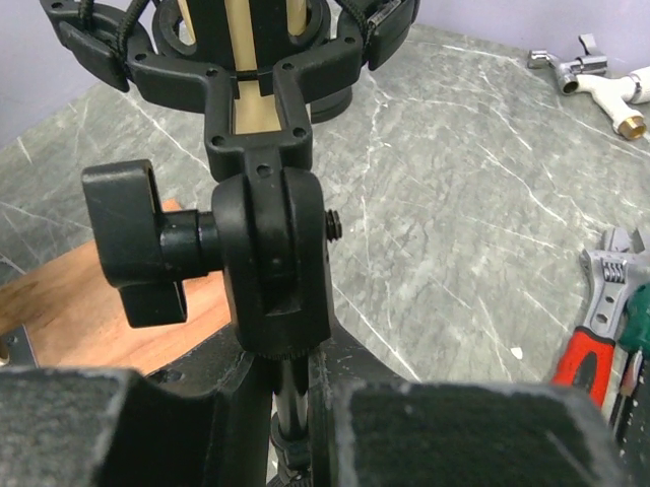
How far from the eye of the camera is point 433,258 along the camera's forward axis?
0.411 meters

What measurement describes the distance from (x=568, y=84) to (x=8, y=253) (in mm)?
657

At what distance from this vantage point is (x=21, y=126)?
55.6 cm

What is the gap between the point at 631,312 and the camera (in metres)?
0.347

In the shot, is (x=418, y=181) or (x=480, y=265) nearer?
(x=480, y=265)

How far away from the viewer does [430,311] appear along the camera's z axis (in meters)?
0.378

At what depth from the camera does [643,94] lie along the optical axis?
1.648 ft

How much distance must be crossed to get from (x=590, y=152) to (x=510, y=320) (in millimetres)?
236

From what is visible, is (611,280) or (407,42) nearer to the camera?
(611,280)

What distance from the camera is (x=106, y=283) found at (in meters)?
0.397

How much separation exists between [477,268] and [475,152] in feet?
0.506

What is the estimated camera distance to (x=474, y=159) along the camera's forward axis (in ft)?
1.585

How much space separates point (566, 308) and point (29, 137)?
64.3cm

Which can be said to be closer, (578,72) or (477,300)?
(477,300)

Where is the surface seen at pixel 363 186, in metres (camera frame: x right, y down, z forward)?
(0.040, -0.061, 0.470)

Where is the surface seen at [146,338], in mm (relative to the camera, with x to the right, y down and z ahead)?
(-150, 80, 363)

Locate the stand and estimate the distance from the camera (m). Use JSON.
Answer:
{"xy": [272, 255], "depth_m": 0.071}

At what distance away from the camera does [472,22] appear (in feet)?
2.120
